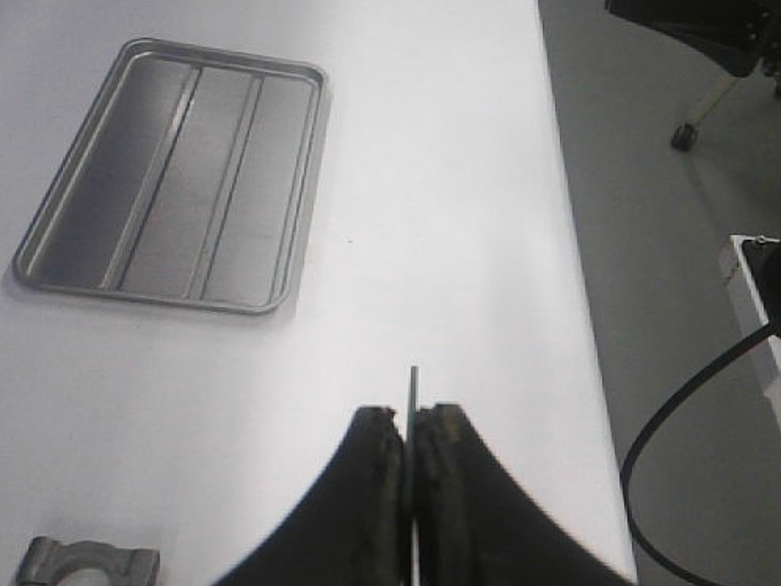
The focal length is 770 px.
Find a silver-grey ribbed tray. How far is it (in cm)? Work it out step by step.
Pixel: (177, 204)
Endpoints: (66, 159), (309, 198)
Apparent size = √((309 - 66)² + (198 - 159)²) = 246 px
Physical size ≈ 14.9 cm
Distance from the camera = focal length × physical size / apparent size = 770 × 14.9 / 246 = 46.6 cm
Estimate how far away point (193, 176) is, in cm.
49.0
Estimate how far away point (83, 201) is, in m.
0.461
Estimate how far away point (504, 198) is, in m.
0.525
